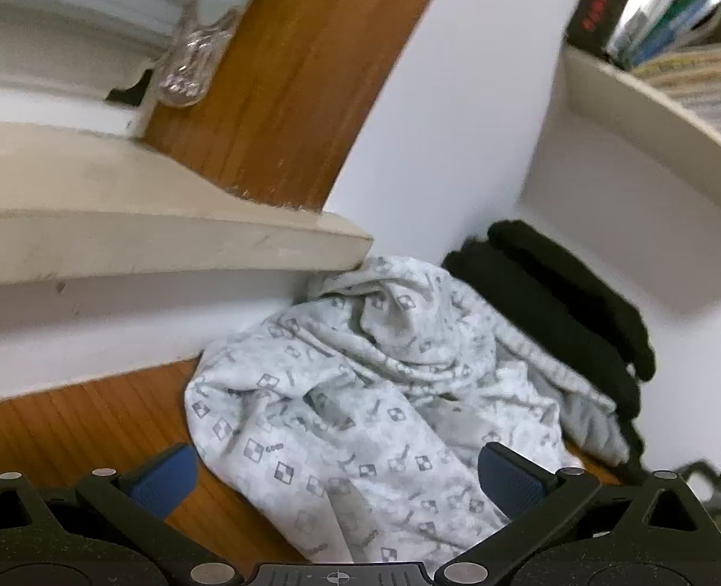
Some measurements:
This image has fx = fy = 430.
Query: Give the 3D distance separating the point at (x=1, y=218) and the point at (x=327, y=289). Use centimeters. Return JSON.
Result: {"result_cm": 23}
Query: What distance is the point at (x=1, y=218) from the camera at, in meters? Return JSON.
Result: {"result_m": 0.08}
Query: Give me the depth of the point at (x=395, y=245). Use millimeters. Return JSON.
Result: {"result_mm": 432}
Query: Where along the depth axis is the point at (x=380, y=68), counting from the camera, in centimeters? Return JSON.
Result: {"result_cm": 22}
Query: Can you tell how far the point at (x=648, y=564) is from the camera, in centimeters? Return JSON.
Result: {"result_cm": 5}
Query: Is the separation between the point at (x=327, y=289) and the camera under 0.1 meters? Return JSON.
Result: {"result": false}
